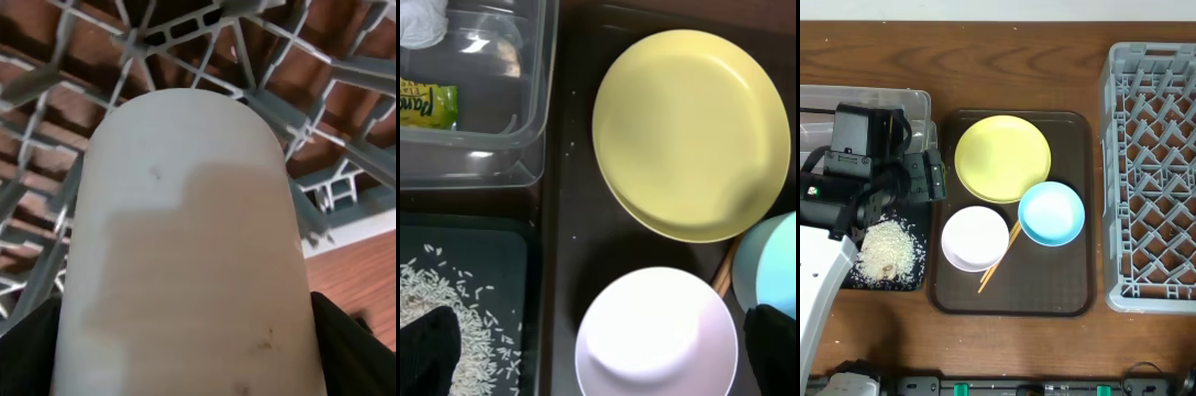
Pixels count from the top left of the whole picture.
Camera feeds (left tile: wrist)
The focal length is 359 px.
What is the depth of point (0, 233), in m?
0.236
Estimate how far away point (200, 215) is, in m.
0.075
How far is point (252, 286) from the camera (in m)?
0.071
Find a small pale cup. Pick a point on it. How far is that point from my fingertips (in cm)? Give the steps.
Where the fingertips would meet: at (178, 327), depth ≈ 9.5 cm
Small pale cup: at (184, 220), depth ≈ 7.4 cm
Ahead = object depth − fingertip depth = 7.4 − 9.5 = -2.1 cm
Right of the fingertips ≈ 0.1 cm
Down from the fingertips ≈ -3.0 cm
Distance = √(ahead² + right² + down²) = √((-2.1)² + 0.1² + (-3.0)²) = 3.7 cm
